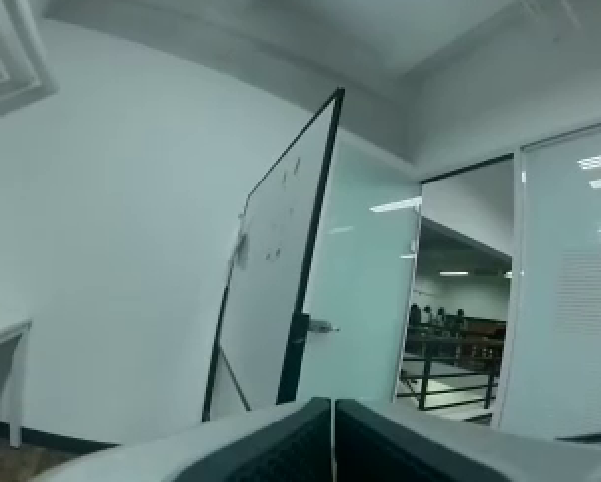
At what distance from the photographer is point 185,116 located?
5.806 ft

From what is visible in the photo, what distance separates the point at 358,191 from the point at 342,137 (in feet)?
1.404

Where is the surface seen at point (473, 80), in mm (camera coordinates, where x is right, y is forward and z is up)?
(1458, 2178, 1418)

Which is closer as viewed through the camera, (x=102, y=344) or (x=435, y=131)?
(x=102, y=344)

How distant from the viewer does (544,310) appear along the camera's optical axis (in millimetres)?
1312

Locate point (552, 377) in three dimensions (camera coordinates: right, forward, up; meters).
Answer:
(1.314, 1.167, -0.719)

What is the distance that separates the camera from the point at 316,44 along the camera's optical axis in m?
2.330

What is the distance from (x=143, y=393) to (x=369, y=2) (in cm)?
318.9

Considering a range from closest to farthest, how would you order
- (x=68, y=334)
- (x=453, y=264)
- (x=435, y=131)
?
(x=68, y=334) → (x=435, y=131) → (x=453, y=264)

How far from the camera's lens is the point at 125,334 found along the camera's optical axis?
1531 millimetres

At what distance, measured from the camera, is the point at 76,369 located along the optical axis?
55.09 inches

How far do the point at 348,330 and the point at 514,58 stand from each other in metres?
2.496

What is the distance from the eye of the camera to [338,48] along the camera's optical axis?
2.412 meters

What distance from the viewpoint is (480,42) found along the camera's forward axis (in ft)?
6.864

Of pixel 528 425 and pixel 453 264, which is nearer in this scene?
pixel 528 425

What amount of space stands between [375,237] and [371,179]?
17.82 inches

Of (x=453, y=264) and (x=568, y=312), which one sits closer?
(x=568, y=312)

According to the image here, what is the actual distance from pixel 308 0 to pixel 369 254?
2.128 meters

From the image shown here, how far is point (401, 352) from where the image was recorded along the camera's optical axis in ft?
7.236

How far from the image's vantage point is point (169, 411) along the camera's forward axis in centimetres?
157.4

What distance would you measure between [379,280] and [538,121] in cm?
162.3

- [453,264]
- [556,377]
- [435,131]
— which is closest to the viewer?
[556,377]

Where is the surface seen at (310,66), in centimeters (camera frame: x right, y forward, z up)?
(6.0, 229.2, 144.3)
